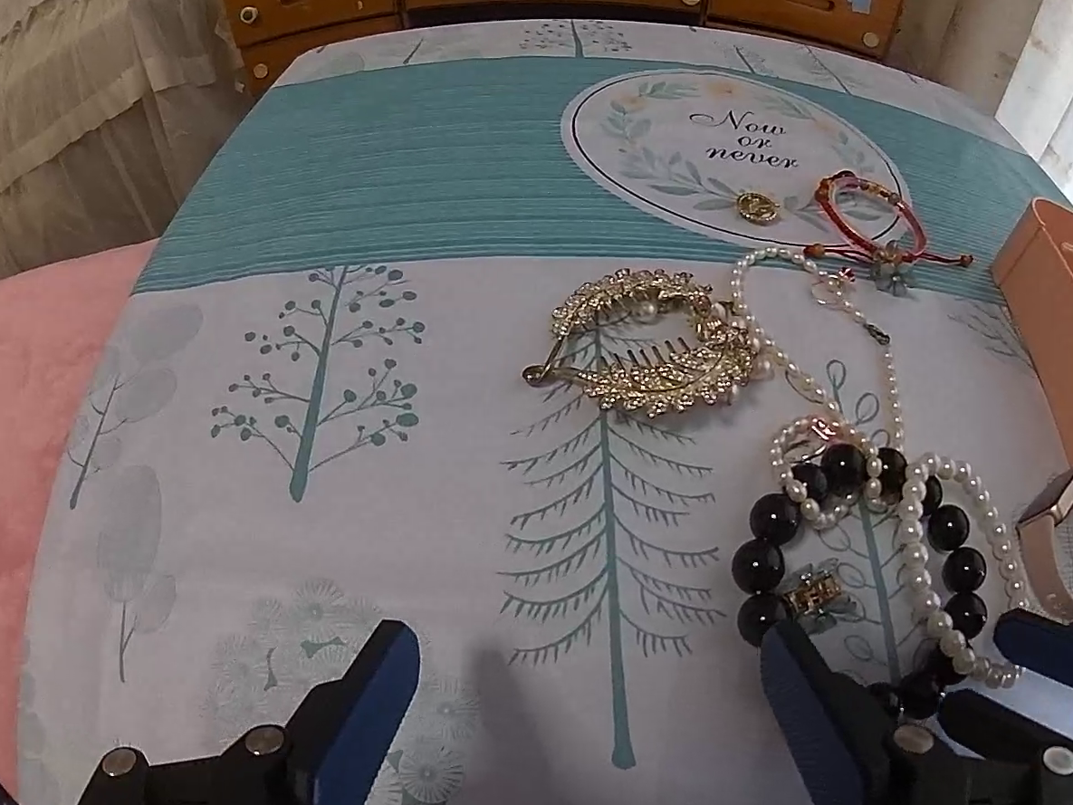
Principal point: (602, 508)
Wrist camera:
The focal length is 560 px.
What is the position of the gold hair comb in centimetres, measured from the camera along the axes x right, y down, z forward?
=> 2.3, -2.8, 16.4
